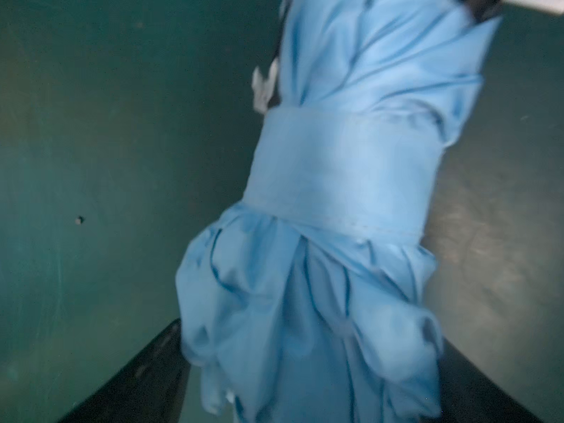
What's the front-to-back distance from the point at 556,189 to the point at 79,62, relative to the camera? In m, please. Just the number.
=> 0.061
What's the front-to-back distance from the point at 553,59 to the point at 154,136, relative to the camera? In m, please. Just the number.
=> 0.058
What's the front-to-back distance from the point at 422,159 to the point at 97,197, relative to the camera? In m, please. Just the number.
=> 0.086
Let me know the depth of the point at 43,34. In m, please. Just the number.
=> 0.154
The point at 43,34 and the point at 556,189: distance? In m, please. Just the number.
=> 0.289
